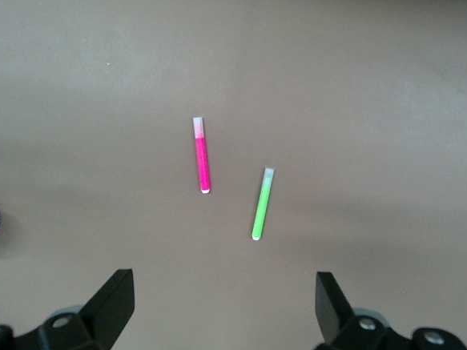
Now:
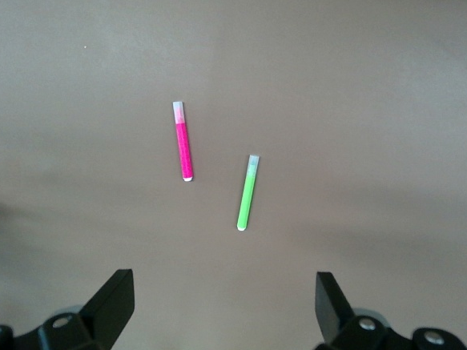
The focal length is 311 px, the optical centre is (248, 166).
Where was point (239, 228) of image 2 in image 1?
[254, 238]
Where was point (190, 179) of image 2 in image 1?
[207, 191]
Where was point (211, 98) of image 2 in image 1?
[230, 115]
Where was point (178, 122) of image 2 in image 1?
[197, 136]
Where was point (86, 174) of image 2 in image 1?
[104, 186]
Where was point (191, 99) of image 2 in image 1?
[211, 115]
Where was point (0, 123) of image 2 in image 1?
[16, 136]
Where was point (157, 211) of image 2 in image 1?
[173, 223]
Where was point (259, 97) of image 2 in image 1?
[275, 114]
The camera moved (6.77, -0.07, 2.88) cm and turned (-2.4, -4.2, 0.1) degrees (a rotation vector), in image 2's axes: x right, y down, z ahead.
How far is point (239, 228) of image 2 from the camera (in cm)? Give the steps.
In image 1: (254, 238)
Lens distortion: small
Corrected for the turn = (254, 238) rotated by (2.4, 4.2, -0.1) degrees = (277, 225)
Disparity in x = 277 − 239 = 38 px
Pixels from centre = 277 − 248 = 29 px
Depth = (focal length × move right − pixels from centre × move ahead) ÷ disparity = (311 × 6.77 − 29 × 2.88) ÷ 38 = (2105.47 − 83.52) ÷ 38 = 2021.95 ÷ 38 = 53.2 cm
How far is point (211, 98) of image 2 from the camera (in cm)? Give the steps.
In image 1: (230, 115)
Lens distortion: small
Corrected for the turn = (230, 115) rotated by (2.4, 4.2, -0.1) degrees = (253, 102)
Disparity in x = 253 − 211 = 42 px
Pixels from centre = 253 − 248 = 5 px
Depth = (focal length × move right − pixels from centre × move ahead) ÷ disparity = (311 × 6.77 − 5 × 2.88) ÷ 42 = (2105.47 − 14.4) ÷ 42 = 2091.07 ÷ 42 = 49.8 cm
